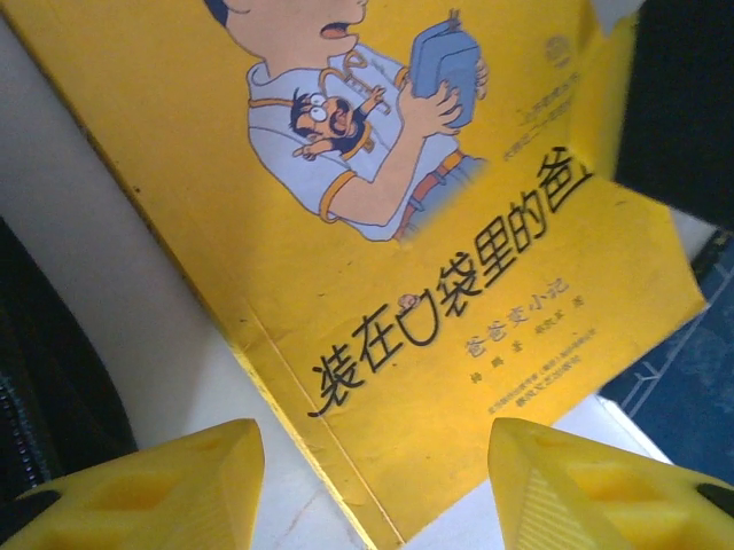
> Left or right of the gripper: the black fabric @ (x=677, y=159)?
right
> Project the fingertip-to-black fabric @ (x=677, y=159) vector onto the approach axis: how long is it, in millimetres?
19
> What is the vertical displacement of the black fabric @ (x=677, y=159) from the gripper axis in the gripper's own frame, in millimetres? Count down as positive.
-54
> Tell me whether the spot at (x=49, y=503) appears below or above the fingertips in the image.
below
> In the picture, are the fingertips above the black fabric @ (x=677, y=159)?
no
